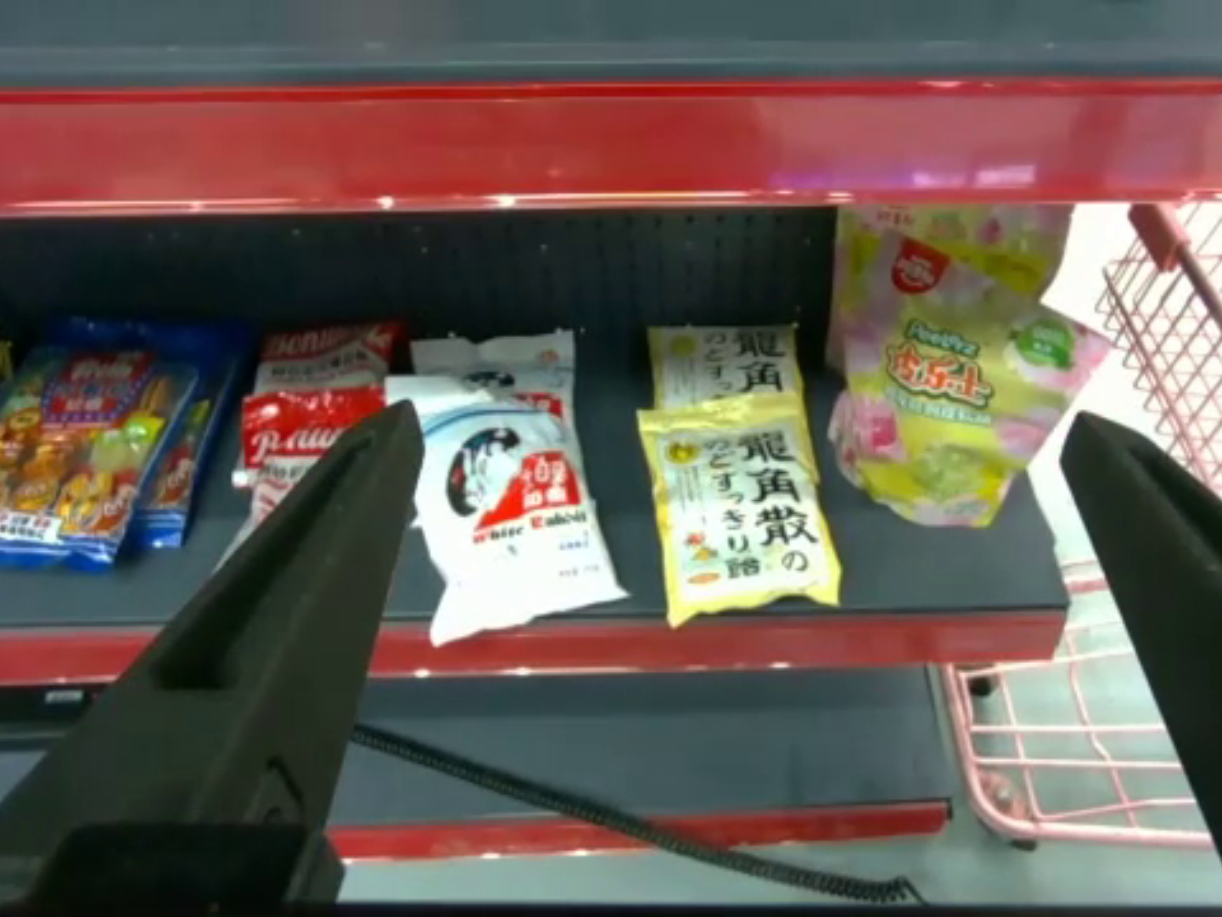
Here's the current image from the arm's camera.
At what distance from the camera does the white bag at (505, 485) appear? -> It's roughly 23.4 inches from the lens.
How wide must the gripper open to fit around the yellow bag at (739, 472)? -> It measures about 4.9 inches.
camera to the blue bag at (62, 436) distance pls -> Somewhere near 25.3 inches.
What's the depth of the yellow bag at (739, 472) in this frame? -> Estimated at 25.2 inches.
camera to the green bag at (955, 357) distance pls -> 21.7 inches.
